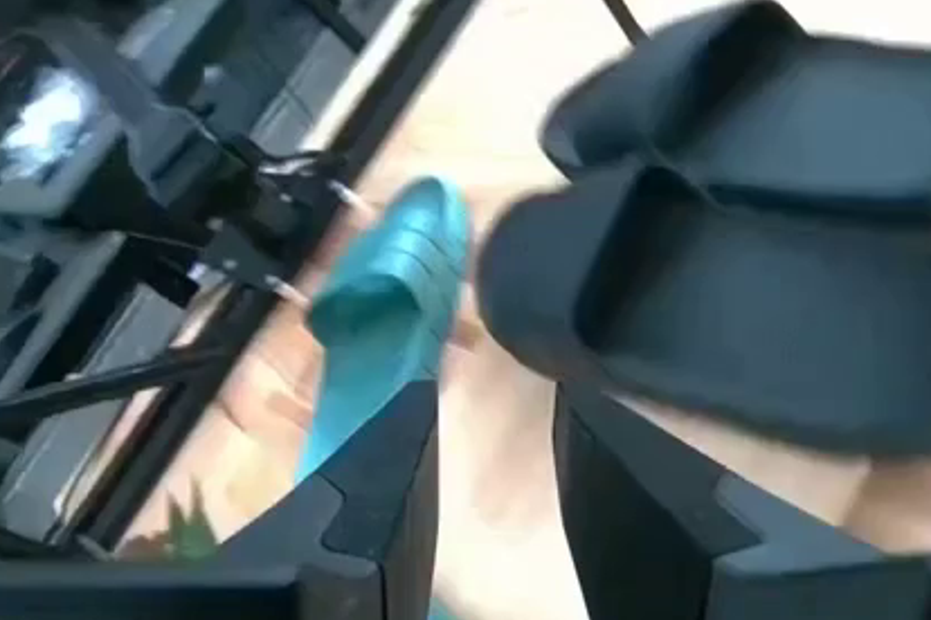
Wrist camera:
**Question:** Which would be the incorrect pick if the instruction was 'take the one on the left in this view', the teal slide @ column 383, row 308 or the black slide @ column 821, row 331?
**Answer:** The black slide.

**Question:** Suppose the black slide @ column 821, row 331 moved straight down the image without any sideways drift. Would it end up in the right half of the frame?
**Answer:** Yes.

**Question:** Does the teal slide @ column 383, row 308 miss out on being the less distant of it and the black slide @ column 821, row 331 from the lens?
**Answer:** Yes.

